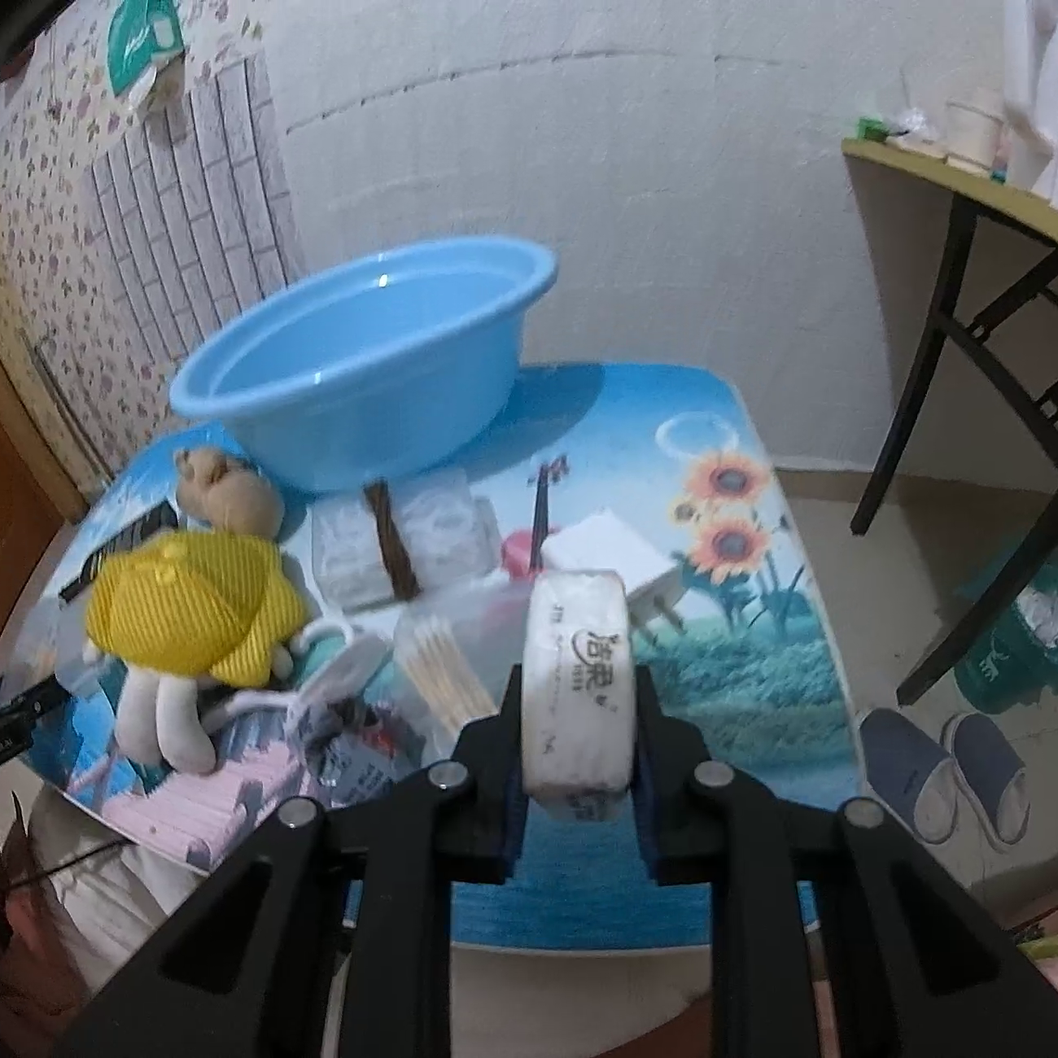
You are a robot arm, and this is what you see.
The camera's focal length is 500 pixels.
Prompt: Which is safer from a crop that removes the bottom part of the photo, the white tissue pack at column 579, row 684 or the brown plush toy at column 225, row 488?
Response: The brown plush toy.

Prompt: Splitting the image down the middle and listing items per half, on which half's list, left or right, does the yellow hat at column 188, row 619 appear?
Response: Left.

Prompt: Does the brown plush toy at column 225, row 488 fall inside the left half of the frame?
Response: Yes.

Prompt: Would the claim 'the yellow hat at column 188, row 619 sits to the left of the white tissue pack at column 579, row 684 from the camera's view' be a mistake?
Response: No.

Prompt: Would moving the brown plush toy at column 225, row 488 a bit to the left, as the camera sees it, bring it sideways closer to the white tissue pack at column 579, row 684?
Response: No.

